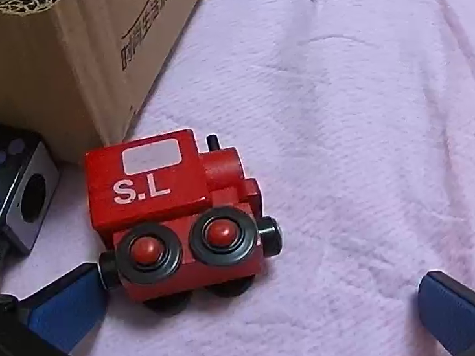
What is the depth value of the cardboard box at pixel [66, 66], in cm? 12.2 cm
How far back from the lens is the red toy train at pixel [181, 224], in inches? 5.2 in
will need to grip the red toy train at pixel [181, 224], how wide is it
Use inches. 1.9 in
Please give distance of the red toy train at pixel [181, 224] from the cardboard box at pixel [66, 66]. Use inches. 2.1 in
